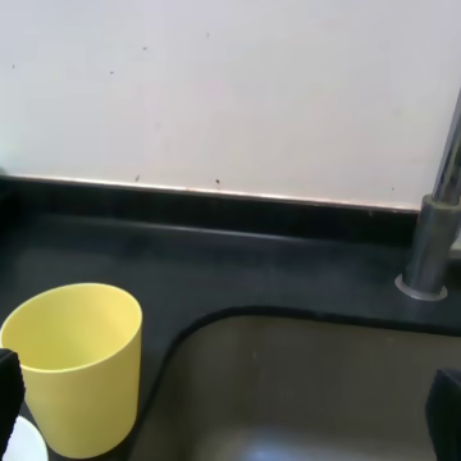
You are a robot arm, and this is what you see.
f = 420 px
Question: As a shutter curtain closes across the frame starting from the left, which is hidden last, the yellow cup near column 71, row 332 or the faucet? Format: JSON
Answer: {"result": "the faucet"}

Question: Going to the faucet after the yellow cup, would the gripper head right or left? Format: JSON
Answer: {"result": "right"}

